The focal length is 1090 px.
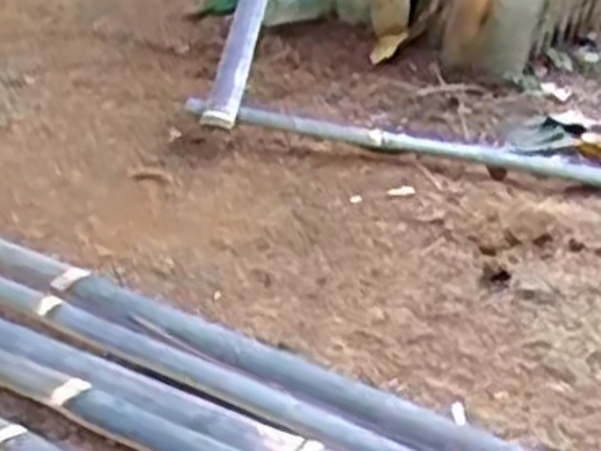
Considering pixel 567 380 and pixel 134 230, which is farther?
pixel 134 230

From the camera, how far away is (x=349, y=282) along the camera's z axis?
101.6 cm

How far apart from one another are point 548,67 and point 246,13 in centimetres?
52.0

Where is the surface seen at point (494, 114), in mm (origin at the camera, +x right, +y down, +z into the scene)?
(271, -155, 1523)

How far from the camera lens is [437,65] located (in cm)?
160.2

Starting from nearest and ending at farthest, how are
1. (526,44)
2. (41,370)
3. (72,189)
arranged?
(41,370), (72,189), (526,44)

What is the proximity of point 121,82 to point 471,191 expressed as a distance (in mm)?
527

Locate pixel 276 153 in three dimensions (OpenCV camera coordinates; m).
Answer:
(-0.029, -0.084, 1.271)

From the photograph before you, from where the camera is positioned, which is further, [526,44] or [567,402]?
[526,44]

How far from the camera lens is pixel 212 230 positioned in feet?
3.563

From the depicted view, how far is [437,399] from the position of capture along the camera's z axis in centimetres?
85.0

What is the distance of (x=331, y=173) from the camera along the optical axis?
1.241m

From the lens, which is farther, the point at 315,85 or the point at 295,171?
the point at 315,85

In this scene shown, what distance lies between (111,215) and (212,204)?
113 mm

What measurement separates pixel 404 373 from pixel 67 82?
771 millimetres

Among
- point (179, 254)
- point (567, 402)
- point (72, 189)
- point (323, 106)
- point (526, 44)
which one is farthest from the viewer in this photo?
point (526, 44)

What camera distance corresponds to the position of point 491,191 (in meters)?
1.248

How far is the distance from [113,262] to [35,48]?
2.252 ft

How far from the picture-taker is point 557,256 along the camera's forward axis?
1.110 m

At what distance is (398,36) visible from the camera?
65.44 inches

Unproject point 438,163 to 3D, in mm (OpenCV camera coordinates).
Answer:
(165, -74, 1298)

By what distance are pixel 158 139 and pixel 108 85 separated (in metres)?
0.188

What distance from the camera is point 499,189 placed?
1.256 metres
